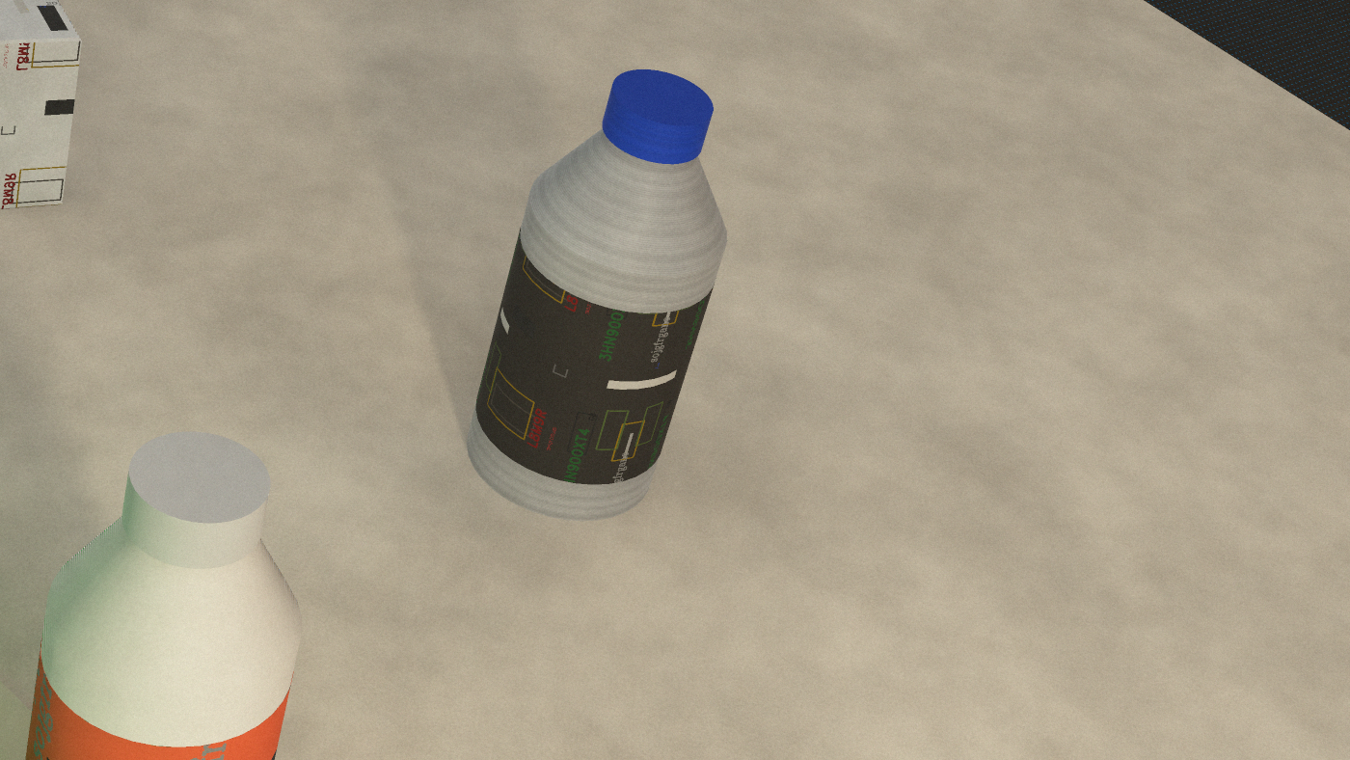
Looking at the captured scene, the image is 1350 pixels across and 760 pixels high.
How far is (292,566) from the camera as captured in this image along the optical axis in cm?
70.6

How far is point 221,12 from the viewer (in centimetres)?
94.5

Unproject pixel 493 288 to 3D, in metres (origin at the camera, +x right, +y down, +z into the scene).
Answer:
(-0.063, -0.032, 0.843)

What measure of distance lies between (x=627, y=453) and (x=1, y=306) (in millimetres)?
204

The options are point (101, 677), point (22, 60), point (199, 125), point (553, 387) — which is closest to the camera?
point (101, 677)

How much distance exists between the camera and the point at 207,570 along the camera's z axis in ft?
1.705

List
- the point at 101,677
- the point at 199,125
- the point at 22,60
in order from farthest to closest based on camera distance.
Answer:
the point at 199,125, the point at 22,60, the point at 101,677

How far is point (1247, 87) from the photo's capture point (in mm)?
1122

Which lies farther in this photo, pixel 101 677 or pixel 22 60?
pixel 22 60

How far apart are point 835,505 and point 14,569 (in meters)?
0.263

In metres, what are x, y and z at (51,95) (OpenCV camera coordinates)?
(-0.202, -0.092, 0.789)

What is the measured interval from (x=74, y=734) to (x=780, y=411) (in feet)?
1.132

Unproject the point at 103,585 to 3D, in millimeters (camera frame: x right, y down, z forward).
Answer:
(-123, 44, 523)

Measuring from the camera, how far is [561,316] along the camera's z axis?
0.712 m

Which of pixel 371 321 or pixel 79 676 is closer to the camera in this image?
pixel 79 676

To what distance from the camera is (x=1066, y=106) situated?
1.061m

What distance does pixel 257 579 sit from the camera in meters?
0.531

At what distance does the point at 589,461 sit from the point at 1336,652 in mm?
258

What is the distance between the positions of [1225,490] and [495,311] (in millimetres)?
264

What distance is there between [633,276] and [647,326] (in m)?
0.019

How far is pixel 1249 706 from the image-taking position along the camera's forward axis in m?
0.765

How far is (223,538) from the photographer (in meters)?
0.514

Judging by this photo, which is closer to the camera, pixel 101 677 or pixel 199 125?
pixel 101 677
